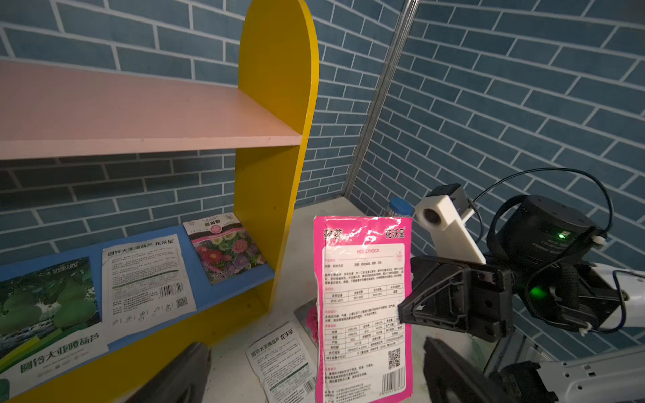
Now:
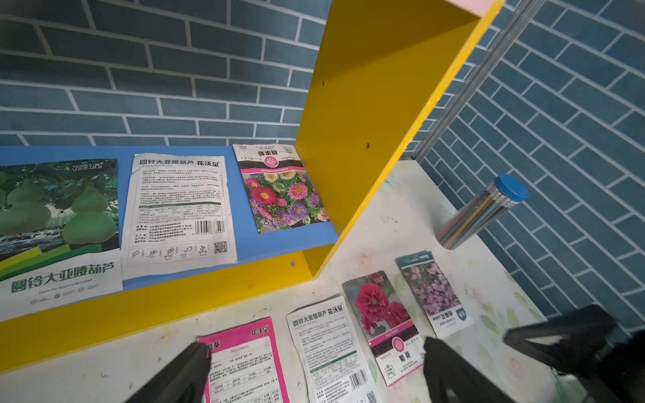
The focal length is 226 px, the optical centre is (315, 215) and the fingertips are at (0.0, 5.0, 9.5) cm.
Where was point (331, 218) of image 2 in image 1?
[267, 260]
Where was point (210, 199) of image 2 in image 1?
[169, 269]
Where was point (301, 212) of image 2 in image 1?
[244, 261]
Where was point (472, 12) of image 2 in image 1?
[292, 144]
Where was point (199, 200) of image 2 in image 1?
[160, 271]
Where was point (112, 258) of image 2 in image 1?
[96, 330]
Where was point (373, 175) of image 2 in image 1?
[281, 226]
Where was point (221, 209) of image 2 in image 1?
[179, 274]
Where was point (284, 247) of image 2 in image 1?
[233, 290]
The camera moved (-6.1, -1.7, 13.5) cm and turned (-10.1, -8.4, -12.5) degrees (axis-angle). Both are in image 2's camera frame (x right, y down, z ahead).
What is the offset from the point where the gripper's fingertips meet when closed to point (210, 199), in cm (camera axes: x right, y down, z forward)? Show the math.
Same point in image 1: (169, 269)
Lens distortion: small
Corrected for the turn = (169, 269) rotated by (10.1, 8.4, 12.5) degrees = (210, 200)
Shift in y = 200 − 199 = 1 px, too small to triangulate
Depth by eye ≈ 30.1 cm
Right of the camera = (x − centre x) × depth / focal length = (210 − 315) × 30.1 / 226 = -14.0 cm
Down from the camera = (y − centre y) × depth / focal length = (199 − 215) × 30.1 / 226 = -2.1 cm
From the fingertips = (right, down, depth) − fingertips = (-14.0, -2.1, 30.1) − (0.0, 5.0, 9.5) = (-14.0, -7.1, 20.6) cm
Between the fingers? no
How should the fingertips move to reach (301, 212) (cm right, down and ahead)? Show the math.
Same point in image 1: (244, 261)
Lens distortion: small
Corrected for the turn = (244, 261) rotated by (10.1, 8.4, 12.5) degrees = (276, 208)
Shift in x = 276 − 301 = -25 px
Pixels from centre = 276 − 315 = -39 px
Depth = (focal length × move right − pixels from centre × move ahead) / shift = (226 × (-6.1) − (-39) × 13.5) / (-25) = (-1378.6 − (-526.5)) / (-25) = -852.1 / (-25) = 34.1 cm
Right of the camera = (x − centre x) × depth / focal length = (301 − 315) × 34.1 / 226 = -2.1 cm
Down from the camera = (y − centre y) × depth / focal length = (212 − 215) × 34.1 / 226 = -0.5 cm
From the fingertips = (right, down, depth) − fingertips = (-2.1, -0.5, 34.1) − (0.0, 5.0, 9.5) = (-2.1, -5.5, 24.6) cm
Between the fingers? no
